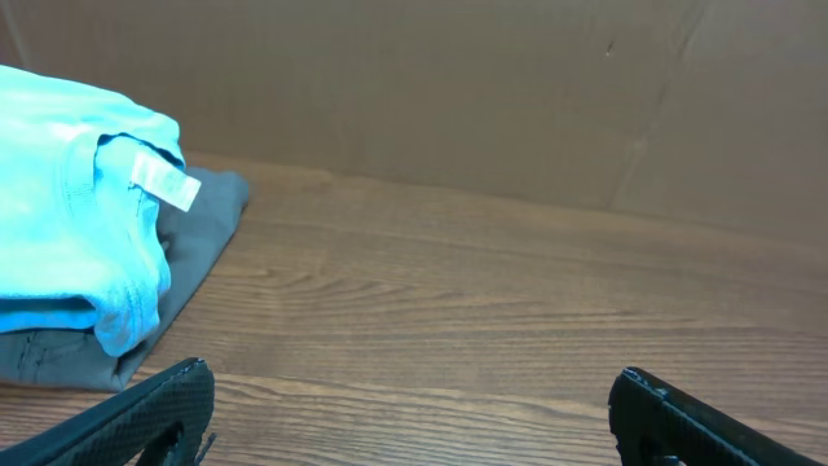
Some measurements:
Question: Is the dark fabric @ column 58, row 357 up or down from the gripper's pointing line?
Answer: down

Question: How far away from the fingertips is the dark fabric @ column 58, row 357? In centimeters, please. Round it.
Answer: 27

